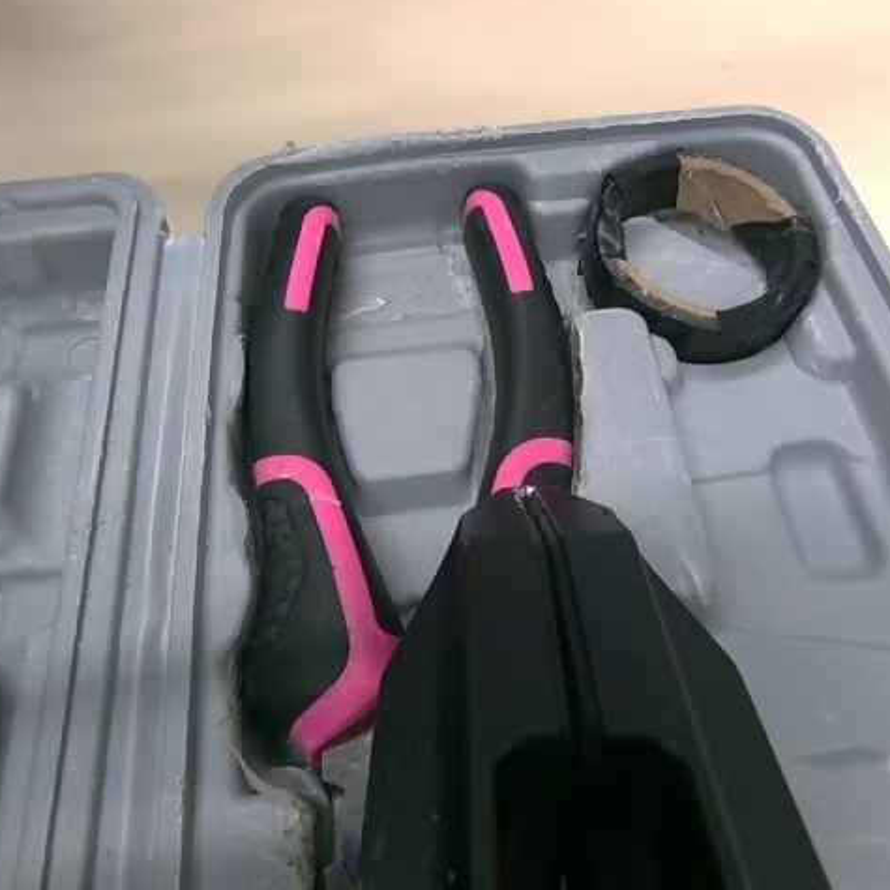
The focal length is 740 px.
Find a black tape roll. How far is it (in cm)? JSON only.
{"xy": [707, 188], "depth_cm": 14.7}
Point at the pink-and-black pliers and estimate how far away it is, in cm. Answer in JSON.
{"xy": [325, 626], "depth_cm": 10.1}
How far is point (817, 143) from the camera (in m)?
0.141
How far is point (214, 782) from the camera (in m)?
0.095
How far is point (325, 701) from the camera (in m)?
0.096
